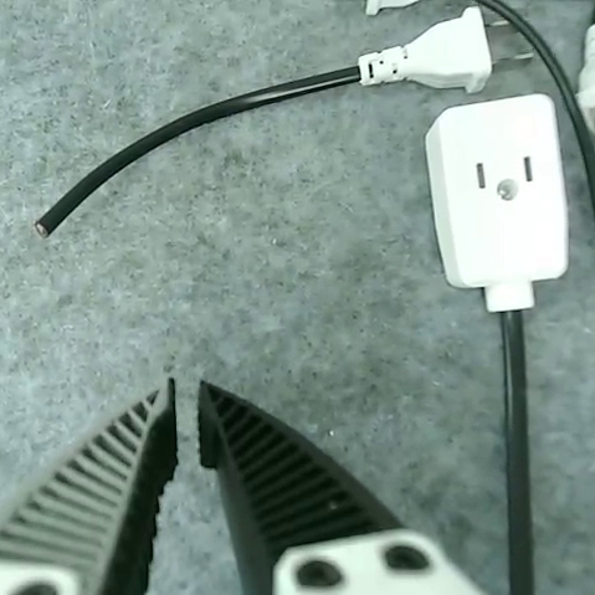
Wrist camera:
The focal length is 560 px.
- Give me a length estimate for the plug located at (493, 157).
- roughly 57mm
- Distance of the plug located at (493, 157) from the lens?
- roughly 152mm
